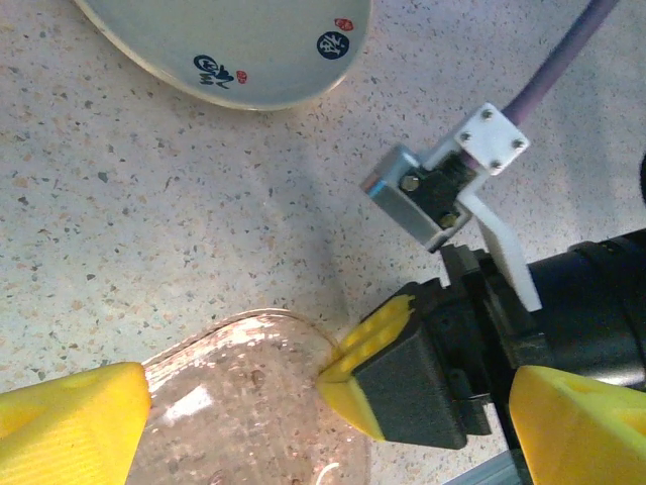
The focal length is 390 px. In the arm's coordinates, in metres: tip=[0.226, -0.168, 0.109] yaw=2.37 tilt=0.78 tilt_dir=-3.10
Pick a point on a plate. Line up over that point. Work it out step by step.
Plate: pixel (243, 55)
Going straight down, the gripper lands at: (206, 329)
Offset right in the image ≈ 0.015 m
Offset up in the image ≈ 0.129 m
Image right, in the arm's axes = (cos(yaw), sin(yaw)) = (cos(2.37), sin(2.37)) = (-0.717, 0.697)
Image up, in the arm's axes = (-sin(yaw), cos(yaw)) = (-0.697, -0.717)
Move = offset right × image right + offset up × image up = 0.015 × (-0.717, 0.697) + 0.129 × (-0.697, -0.717) = (-0.101, -0.082) m
Goal = tip + move = (0.226, -0.168) + (-0.101, -0.082) = (0.125, -0.250) m
Length of the move = √((-0.101)² + (-0.082)²) = 0.130 m
Lined up before the move (within 0.02 m)? 0.130 ≥ 0.02, so no
